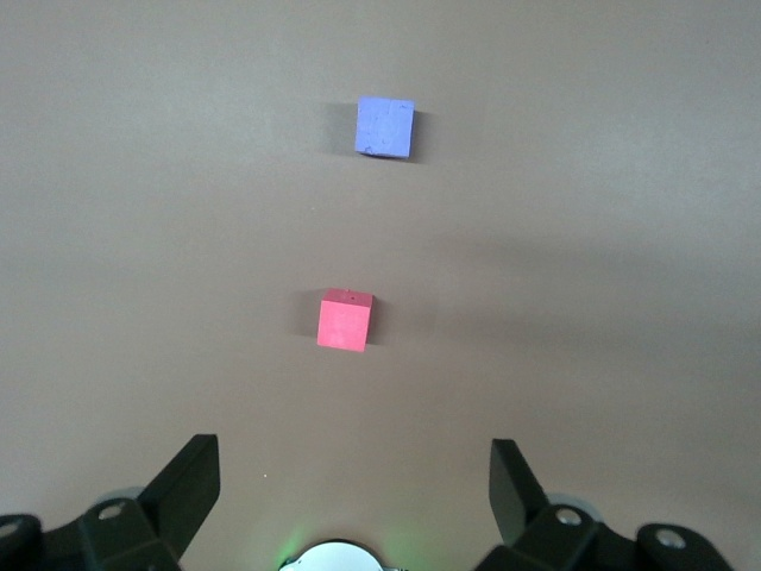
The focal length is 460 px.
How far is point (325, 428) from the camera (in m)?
0.67
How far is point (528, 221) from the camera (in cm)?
58.9
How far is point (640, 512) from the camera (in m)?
0.69
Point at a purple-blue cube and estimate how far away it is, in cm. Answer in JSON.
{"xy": [384, 119], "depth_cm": 50.9}
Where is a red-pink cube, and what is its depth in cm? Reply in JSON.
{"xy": [345, 309], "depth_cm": 56.4}
